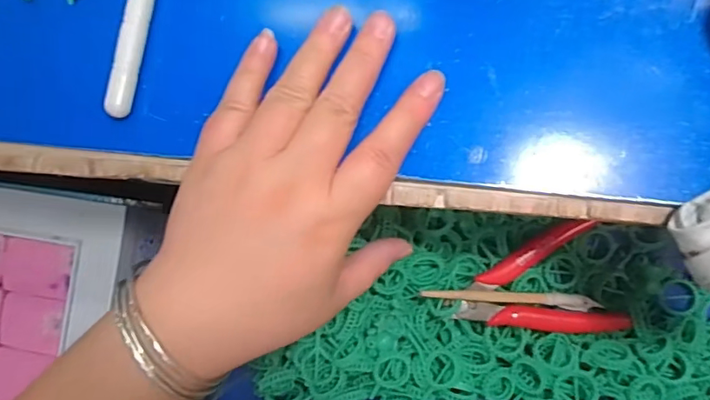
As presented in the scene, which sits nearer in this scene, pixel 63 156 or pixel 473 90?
pixel 473 90

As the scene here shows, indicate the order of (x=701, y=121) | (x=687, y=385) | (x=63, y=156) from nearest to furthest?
1. (x=701, y=121)
2. (x=63, y=156)
3. (x=687, y=385)

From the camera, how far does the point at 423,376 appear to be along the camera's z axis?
322mm

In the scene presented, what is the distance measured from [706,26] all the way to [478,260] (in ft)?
0.589

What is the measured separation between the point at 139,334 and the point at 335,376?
16.0 cm

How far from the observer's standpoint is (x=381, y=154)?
0.701ft

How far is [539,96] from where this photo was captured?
22.0cm

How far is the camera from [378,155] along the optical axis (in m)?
0.213

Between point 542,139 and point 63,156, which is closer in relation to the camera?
point 542,139

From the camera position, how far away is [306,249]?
21.1 centimetres

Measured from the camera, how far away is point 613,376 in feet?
1.034

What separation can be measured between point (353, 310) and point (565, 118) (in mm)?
182

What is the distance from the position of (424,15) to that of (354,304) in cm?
18.5

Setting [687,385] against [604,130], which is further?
[687,385]

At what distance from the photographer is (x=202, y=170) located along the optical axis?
0.221 meters

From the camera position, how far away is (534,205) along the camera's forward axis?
8.62 inches

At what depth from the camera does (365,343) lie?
0.332 metres

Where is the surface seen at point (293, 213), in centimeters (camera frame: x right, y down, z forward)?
(-2.5, 0.6, 21.1)

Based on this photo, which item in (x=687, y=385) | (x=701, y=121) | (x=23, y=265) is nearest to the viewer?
(x=701, y=121)

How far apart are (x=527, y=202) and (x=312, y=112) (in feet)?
0.323

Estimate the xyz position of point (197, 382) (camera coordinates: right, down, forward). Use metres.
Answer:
(-0.066, 0.077, 0.217)

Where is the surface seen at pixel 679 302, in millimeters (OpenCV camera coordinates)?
(208, 66, 323)

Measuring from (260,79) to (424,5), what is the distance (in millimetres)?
79
